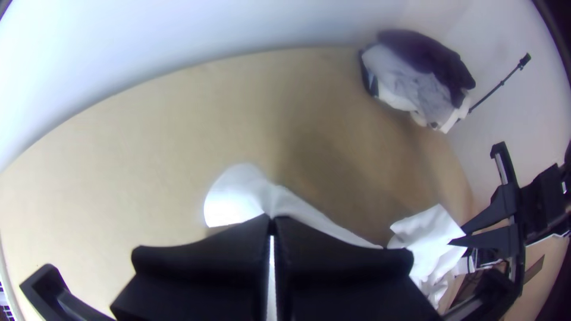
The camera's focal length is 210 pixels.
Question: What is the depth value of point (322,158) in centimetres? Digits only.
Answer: 32.2

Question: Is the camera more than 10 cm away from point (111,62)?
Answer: Yes

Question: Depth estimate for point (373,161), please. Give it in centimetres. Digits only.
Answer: 34.8

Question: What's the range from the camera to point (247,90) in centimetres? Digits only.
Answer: 34.3

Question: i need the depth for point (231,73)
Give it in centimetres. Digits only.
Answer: 35.2

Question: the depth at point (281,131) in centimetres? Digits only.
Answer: 32.4

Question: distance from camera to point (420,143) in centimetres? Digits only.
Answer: 42.0

